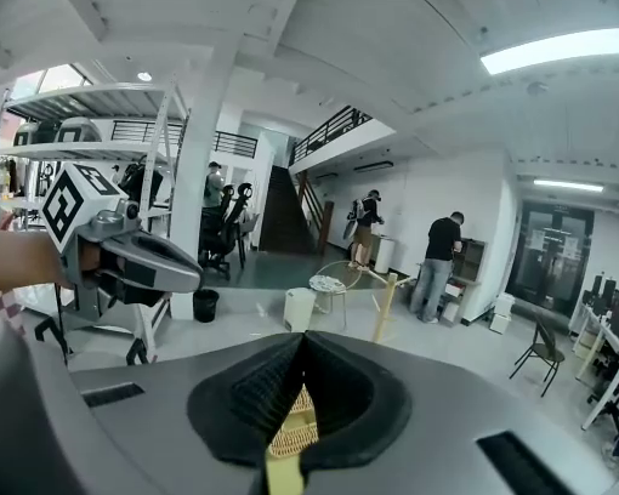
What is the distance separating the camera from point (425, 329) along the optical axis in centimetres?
212.8

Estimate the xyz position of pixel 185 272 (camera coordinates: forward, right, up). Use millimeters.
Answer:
(162, -124, -26)

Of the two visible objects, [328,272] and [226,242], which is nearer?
[226,242]

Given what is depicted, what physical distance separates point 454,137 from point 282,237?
12.466 feet

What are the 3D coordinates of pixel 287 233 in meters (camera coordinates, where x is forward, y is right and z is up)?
(4.261, -0.528, 0.327)

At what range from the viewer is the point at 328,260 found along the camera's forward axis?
12.593ft

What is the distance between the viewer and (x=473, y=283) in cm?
216.9

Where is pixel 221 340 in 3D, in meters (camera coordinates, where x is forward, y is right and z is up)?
(1.451, -0.779, -0.834)

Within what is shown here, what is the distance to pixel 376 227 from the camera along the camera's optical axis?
417.3 centimetres

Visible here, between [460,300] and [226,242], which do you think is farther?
[460,300]

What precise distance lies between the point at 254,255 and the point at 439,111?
11.531 ft

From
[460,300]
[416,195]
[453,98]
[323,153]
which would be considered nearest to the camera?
[453,98]

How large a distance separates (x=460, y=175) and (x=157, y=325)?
14.579 ft

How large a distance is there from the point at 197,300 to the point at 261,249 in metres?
2.19

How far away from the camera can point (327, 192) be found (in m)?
5.68

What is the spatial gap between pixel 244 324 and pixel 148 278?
184.5 centimetres

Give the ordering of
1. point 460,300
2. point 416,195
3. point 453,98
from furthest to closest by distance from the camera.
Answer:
point 416,195 → point 460,300 → point 453,98

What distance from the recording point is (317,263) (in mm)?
3459

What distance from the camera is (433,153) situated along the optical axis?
2.87 metres

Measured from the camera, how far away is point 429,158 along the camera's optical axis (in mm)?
2980

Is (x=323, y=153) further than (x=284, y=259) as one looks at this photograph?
Yes

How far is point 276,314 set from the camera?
2053 mm

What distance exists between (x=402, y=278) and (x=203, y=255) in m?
3.34
